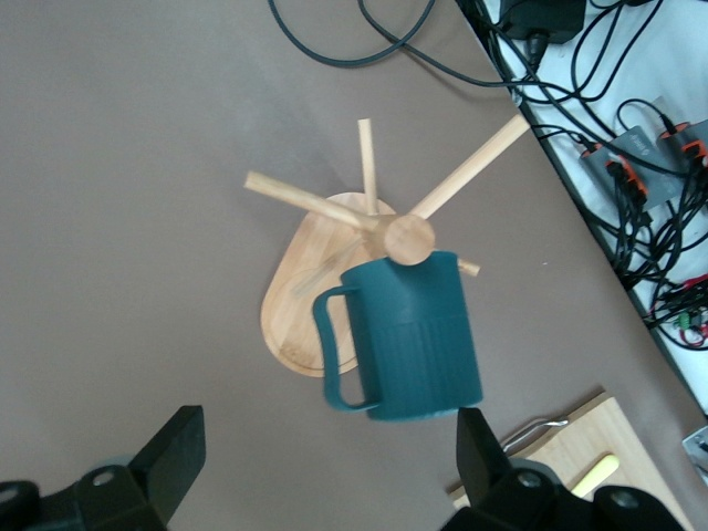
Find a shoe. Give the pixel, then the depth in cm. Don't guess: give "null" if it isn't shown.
null
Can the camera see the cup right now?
Yep.
